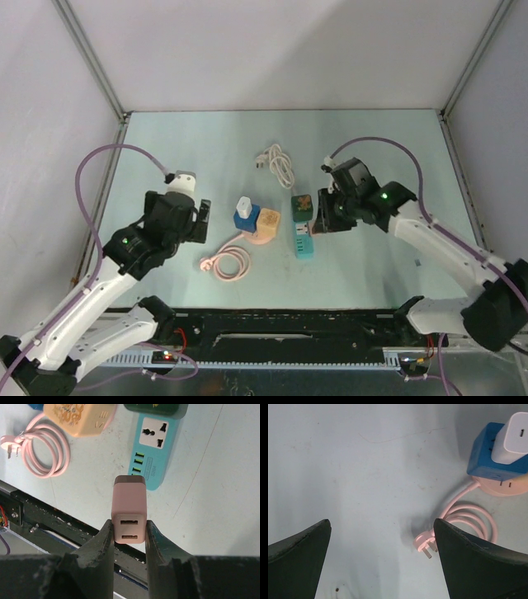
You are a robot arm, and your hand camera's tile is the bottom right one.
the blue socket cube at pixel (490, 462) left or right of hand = Right
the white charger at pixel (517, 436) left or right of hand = Right
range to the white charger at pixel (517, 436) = 0.178 meters
